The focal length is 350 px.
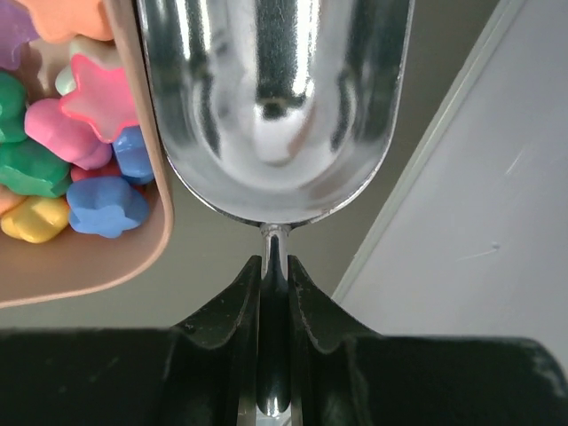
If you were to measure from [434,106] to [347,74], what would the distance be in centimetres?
6.6

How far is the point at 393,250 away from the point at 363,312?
0.234 feet

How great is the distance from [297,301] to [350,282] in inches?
6.30

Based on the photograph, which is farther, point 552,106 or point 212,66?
point 552,106

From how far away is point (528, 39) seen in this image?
0.147 metres

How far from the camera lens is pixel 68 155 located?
12.1 centimetres

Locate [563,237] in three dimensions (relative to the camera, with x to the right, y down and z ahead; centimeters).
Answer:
(12.3, 0.9, 15.2)

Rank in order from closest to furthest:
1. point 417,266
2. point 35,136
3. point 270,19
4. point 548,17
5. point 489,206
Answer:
point 270,19 < point 35,136 < point 548,17 < point 489,206 < point 417,266

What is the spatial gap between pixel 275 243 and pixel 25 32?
0.094 metres

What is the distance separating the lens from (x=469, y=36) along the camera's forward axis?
12.6 centimetres

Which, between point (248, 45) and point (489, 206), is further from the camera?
point (489, 206)

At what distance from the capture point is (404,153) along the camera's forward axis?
0.533 feet

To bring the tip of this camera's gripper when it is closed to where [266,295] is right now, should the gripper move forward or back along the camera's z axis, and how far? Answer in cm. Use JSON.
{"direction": "back", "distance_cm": 3.8}

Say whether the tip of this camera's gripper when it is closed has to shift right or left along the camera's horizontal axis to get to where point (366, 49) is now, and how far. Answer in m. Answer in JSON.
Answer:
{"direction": "right", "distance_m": 0.026}

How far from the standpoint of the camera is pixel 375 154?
11.1 cm

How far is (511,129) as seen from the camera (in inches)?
6.64

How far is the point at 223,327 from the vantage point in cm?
7.8

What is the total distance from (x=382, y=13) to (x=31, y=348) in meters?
0.101

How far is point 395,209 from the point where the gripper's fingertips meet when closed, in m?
0.099

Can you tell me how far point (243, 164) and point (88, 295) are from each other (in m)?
0.136

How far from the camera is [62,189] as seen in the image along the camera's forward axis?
133mm

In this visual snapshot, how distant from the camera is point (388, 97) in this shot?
102mm

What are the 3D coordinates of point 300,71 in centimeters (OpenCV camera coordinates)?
(0.5, -4.0, 9.7)

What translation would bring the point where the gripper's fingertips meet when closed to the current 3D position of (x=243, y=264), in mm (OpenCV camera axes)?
(-19, 7, 49)

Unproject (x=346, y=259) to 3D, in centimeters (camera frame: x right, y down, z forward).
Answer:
(4.0, 2.8, 22.1)

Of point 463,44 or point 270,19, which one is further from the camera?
point 463,44

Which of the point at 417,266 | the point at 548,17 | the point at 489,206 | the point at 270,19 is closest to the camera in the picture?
the point at 270,19
